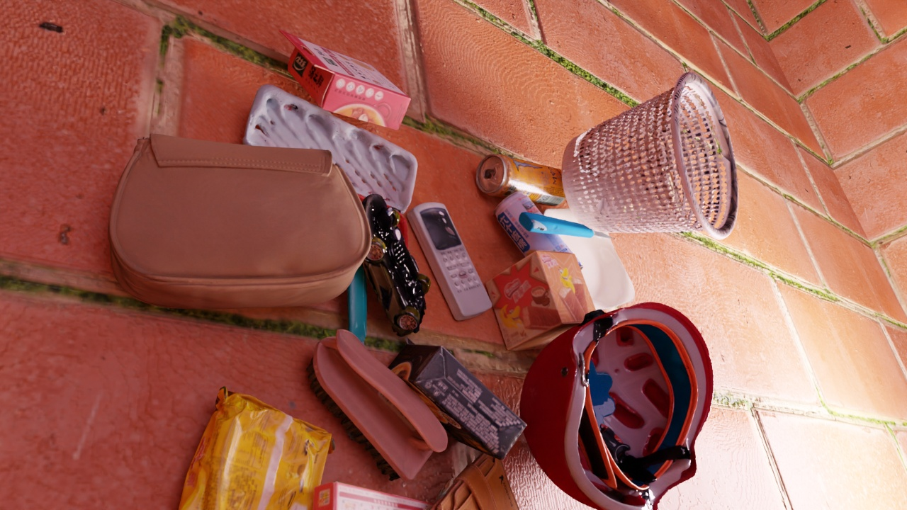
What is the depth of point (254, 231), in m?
0.508
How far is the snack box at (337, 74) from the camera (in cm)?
74.3
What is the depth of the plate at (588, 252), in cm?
95.9
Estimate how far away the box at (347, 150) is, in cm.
69.4
